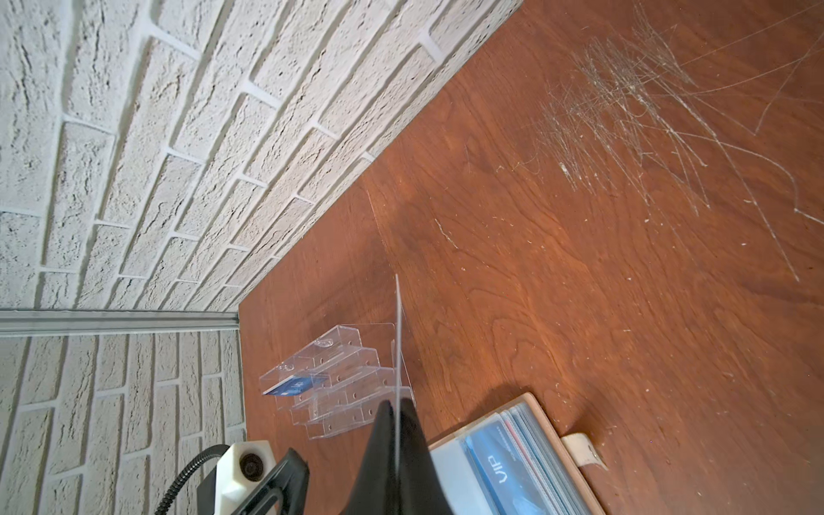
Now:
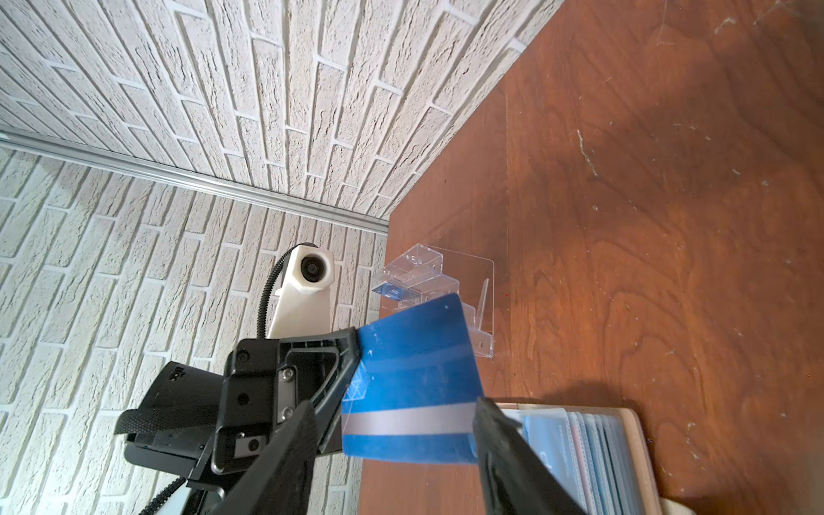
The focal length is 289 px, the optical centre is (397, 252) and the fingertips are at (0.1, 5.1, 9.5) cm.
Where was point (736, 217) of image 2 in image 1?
[537, 265]
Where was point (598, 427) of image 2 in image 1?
[519, 413]
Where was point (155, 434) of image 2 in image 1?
out of view
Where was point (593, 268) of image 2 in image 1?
[474, 309]
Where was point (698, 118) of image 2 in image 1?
[503, 214]
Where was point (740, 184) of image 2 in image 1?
[533, 248]
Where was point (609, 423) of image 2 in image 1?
[523, 407]
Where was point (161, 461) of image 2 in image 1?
out of view
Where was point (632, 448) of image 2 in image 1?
[538, 417]
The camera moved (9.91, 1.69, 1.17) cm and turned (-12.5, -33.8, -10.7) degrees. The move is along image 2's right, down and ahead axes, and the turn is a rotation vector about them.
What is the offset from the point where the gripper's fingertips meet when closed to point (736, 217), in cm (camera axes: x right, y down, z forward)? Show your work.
In image 1: (537, 265)
Lens distortion: small
With the camera's turn undone = (537, 265) rotated by (12.5, 33.8, 10.7) degrees = (887, 256)
Shift in x = 887 - 736 = 151 px
Pixels from centre = 887 - 397 = 490 px
Depth = (focal length * move right - pixels from centre * move ahead) / shift = (289 * 9.91 - 490 * 1.17) / 151 = (2863.99 - 573.3) / 151 = 2290.69 / 151 = 15.2 cm
Right of the camera ≈ 17.9 cm
Down from the camera ≈ -1.7 cm
From the fingertips = (right, down, depth) - fingertips = (17.9, -1.7, 15.2) - (0.1, 5.1, 9.5) = (17.8, -6.8, 5.7) cm
Would closing now pinch that exact spot? no
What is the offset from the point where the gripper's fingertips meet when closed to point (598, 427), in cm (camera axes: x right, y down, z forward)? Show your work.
In image 1: (519, 413)
Lens distortion: small
With the camera's turn undone = (519, 413) rotated by (12.5, 33.8, 10.7) degrees = (734, 444)
Shift in x = 734 - 598 = 136 px
Pixels from centre = 734 - 397 = 337 px
Depth = (focal length * move right - pixels from centre * move ahead) / shift = (289 * 9.91 - 337 * 1.17) / 136 = (2863.99 - 394.29) / 136 = 2469.7 / 136 = 18.2 cm
Right of the camera ≈ 12.7 cm
Down from the camera ≈ 10.3 cm
From the fingertips = (right, down, depth) - fingertips = (12.7, 10.3, 18.2) - (0.1, 5.1, 9.5) = (12.6, 5.2, 8.7) cm
Would closing now pinch that exact spot? no
